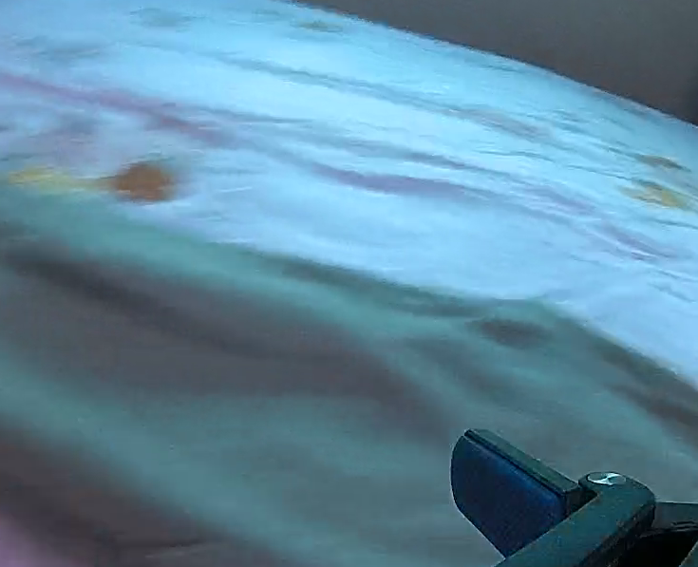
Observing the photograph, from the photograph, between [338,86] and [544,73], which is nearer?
[338,86]

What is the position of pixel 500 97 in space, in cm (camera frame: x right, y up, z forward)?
(21.7, 25.5, 95.4)

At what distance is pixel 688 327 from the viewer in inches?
19.62

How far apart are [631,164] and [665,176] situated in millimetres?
54

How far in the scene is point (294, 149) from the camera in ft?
1.93

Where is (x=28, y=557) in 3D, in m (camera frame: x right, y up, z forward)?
(-0.102, -0.092, 0.204)

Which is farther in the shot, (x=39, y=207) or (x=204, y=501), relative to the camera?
(x=39, y=207)

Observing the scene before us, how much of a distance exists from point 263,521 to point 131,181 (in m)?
0.30

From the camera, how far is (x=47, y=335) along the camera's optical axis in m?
0.26

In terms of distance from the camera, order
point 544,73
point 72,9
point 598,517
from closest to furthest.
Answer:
point 598,517 < point 72,9 < point 544,73

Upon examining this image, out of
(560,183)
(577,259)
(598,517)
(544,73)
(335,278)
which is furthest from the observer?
(544,73)

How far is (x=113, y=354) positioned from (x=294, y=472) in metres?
0.09

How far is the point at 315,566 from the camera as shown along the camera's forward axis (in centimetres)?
23.4

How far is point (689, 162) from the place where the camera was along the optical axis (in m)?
0.99

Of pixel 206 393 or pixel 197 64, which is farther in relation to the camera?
pixel 197 64

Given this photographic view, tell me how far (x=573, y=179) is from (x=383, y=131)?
0.692ft

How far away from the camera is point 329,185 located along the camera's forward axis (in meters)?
0.55

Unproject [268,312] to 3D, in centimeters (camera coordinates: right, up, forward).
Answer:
(-3.6, -1.3, 31.3)

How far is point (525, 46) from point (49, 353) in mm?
1684

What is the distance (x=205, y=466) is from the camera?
0.844 feet

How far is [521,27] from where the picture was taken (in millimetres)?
1690

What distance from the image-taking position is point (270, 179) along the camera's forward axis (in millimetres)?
531

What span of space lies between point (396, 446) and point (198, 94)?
1.520 ft
